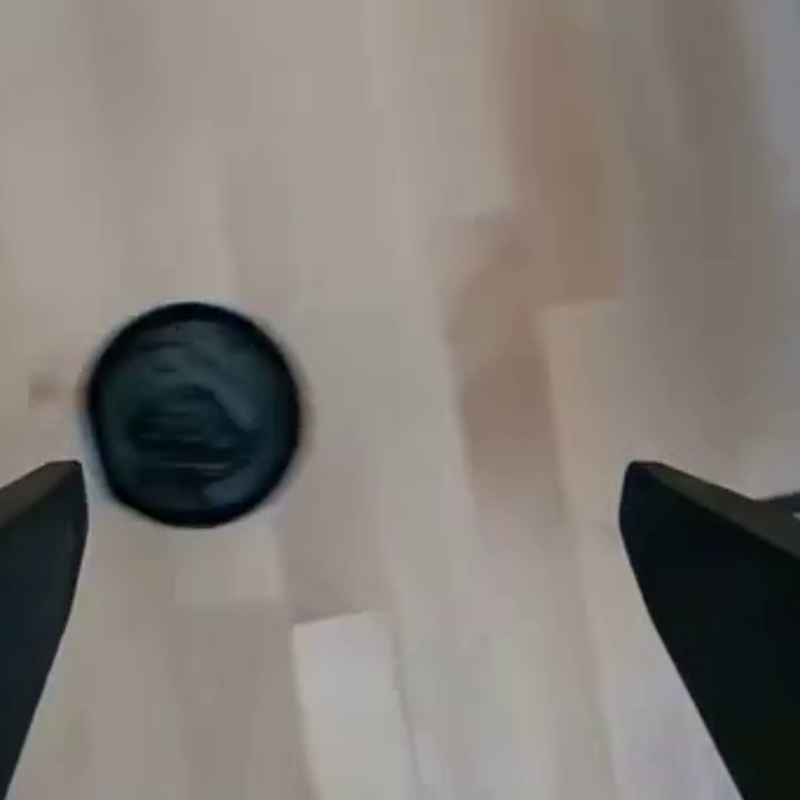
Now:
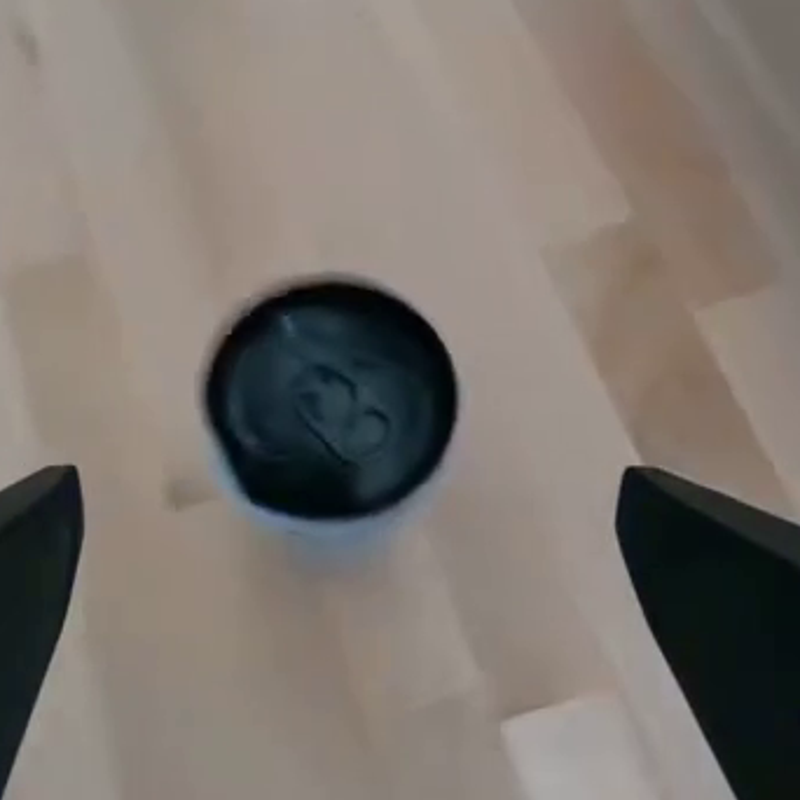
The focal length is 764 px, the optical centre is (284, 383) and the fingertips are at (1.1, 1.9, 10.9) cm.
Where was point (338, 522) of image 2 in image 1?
[197, 526]
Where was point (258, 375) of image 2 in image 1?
[136, 391]
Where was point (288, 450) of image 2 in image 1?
[158, 458]
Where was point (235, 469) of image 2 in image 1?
[106, 471]
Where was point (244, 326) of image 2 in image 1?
[132, 343]
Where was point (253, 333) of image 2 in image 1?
[134, 350]
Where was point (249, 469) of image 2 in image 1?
[120, 475]
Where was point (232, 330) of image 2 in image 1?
[120, 345]
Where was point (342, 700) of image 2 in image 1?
[163, 592]
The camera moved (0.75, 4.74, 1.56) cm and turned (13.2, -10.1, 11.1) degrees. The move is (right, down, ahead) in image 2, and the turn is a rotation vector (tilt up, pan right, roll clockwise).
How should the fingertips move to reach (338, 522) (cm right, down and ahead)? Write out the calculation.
Same point in image 1: (197, 526)
Lens distortion: small
Corrected for the turn = (197, 526) rotated by (-13.2, 10.1, -11.1) degrees = (380, 721)
Disparity in y = 721 - 522 = 199 px
Pixels from centre = 721 - 383 = 338 px
Depth = (focal length * move down - pixels from centre * move ahead) / disparity = (764 * 4.74 - 338 * 1.56) / 199 = (3621.36 - 527.28) / 199 = 3094.08 / 199 = 15.5 cm
Right of the camera = (x - centre x) * depth / focal length = (338 - 284) * 15.5 / 764 = 1.1 cm
Down from the camera = (y - centre y) * depth / focal length = (522 - 383) * 15.5 / 764 = 2.8 cm
From the fingertips = (right, down, depth) - fingertips = (1.1, 2.8, 15.5) - (1.1, 1.9, 10.9) = (0.0, 0.9, 4.6) cm
Is that point where the fingertips would close? no
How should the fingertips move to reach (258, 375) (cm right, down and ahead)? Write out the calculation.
Same point in image 1: (136, 391)
Lens distortion: small
Corrected for the turn = (136, 391) rotated by (-13.2, 10.1, -11.1) degrees = (291, 584)
Disparity in y = 584 - 375 = 209 px
Pixels from centre = 584 - 383 = 201 px
Depth = (focal length * move down - pixels from centre * move ahead) / disparity = (764 * 4.74 - 201 * 1.56) / 209 = (3621.36 - 313.56) / 209 = 3307.8 / 209 = 15.8 cm
Right of the camera = (x - centre x) * depth / focal length = (258 - 284) * 15.8 / 764 = -0.5 cm
Down from the camera = (y - centre y) * depth / focal length = (375 - 383) * 15.8 / 764 = -0.2 cm
From the fingertips = (right, down, depth) - fingertips = (-0.5, -0.2, 15.8) - (1.1, 1.9, 10.9) = (-1.6, -2.1, 4.9) cm
Is that point where the fingertips would close? no
